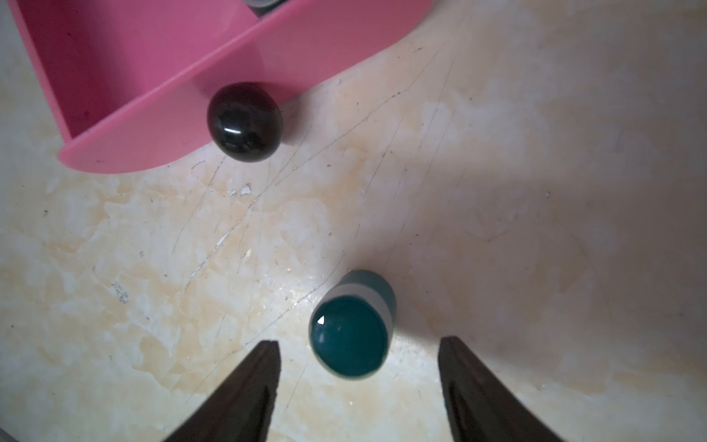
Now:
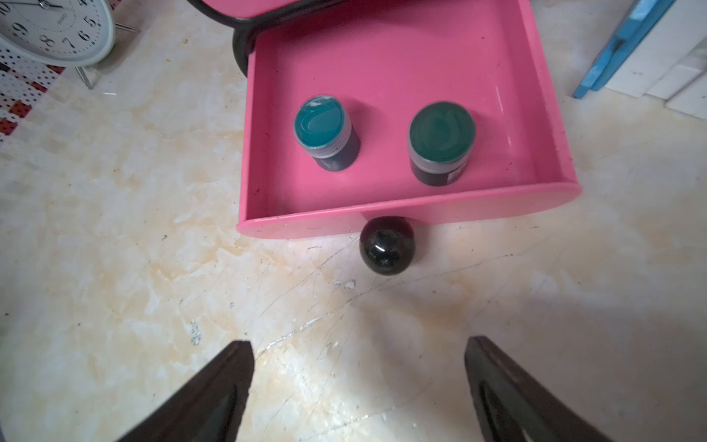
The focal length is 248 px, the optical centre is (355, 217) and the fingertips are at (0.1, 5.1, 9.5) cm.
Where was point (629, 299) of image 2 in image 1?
[522, 98]
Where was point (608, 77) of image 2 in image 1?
out of view
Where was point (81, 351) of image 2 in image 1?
[28, 346]
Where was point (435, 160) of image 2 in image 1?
out of view
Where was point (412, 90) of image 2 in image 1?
out of view
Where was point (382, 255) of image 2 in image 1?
[242, 139]
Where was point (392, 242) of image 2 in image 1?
[244, 118]
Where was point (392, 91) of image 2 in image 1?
out of view
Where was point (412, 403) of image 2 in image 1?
[331, 277]
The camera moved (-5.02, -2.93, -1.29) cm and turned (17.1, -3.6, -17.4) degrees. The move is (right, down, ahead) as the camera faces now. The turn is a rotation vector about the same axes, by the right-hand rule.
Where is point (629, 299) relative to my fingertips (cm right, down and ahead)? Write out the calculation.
Match in image 1: (522, 98)
Lens distortion: small
Without the rotation = (522, 98) rotated by (-17.1, 3.6, 17.4) degrees = (551, 230)
Disparity in x = 551 − 629 = -78 px
Pixels from centre = 551 − 355 = 196 px
Depth = (focal length × move right − pixels from centre × move ahead) ÷ disparity = (248 × (-5.02) − 196 × (-1.29)) ÷ (-78) = (-1244.96 − (-252.84)) ÷ (-78) = -992.12 ÷ (-78) = 12.7 cm
Right of the camera ≈ 14.1 cm
Down from the camera ≈ 3.9 cm
From the fingertips = (right, down, depth) − fingertips = (14.1, 3.9, 12.7) − (0.1, 5.1, 9.5) = (14.0, -1.2, 3.2) cm
If I closed now, would that point be between the fingertips? no
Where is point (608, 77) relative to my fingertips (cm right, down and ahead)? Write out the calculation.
Match in image 1: out of view, so can't triangulate
Estimated depth ≈ 14.4 cm
Right of the camera ≈ 14.8 cm
Down from the camera ≈ -7.6 cm
From the fingertips = (right, down, depth) − fingertips = (14.8, -7.6, 14.4) − (0.1, 5.1, 9.5) = (14.7, -12.7, 4.9) cm
If I closed now, would that point be between the fingertips? no
